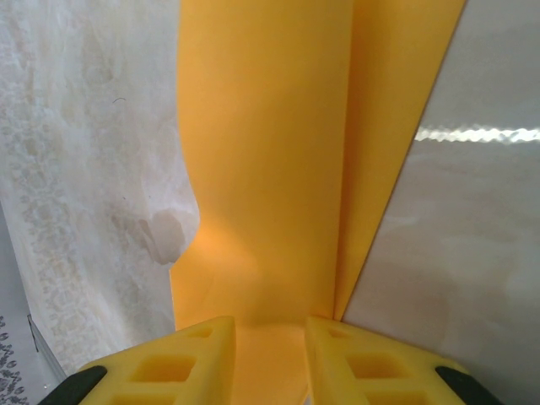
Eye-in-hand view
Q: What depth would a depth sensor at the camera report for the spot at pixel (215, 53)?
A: Around 9.1 cm.
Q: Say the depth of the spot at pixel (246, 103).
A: Around 8.7 cm.
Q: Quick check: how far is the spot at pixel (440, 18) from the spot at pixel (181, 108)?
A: Around 7.6 cm.
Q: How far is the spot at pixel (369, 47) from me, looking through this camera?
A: Around 6.4 cm.
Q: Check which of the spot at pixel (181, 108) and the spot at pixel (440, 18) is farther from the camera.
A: The spot at pixel (181, 108).
